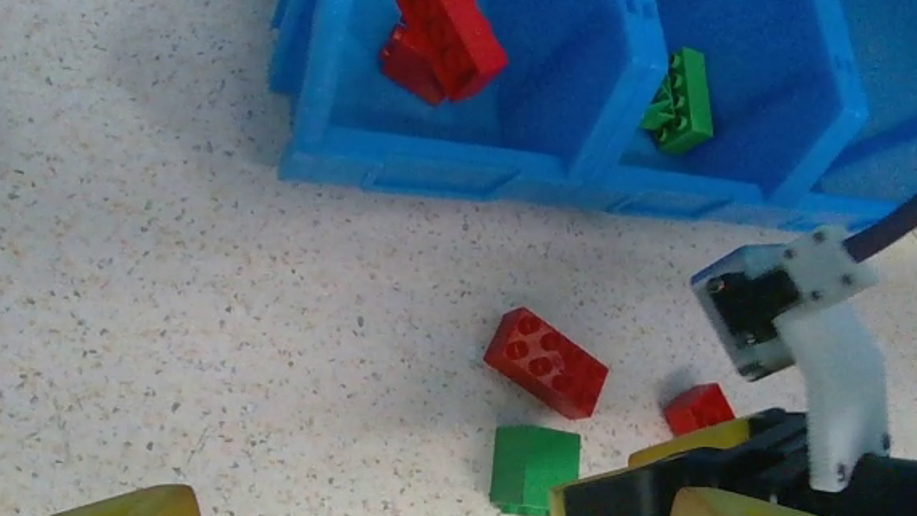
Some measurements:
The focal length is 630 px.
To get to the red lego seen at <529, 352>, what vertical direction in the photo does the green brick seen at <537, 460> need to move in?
up

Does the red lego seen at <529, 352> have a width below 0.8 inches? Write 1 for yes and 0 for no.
0

